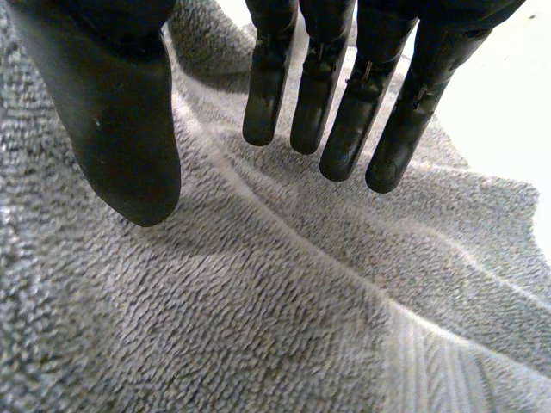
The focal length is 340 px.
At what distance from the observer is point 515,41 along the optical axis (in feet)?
1.871
